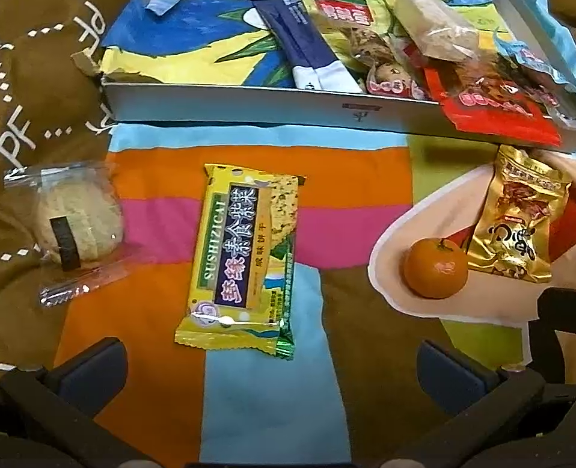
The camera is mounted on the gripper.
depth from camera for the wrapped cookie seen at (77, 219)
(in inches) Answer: about 8.2 in
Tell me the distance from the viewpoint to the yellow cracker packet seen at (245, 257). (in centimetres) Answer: about 23.1 cm
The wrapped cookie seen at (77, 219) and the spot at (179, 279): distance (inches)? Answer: about 2.4 in
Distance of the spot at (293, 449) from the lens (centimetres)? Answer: about 16.8 cm
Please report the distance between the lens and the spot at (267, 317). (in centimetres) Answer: about 21.7 cm
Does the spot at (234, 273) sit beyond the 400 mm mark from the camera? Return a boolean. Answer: false
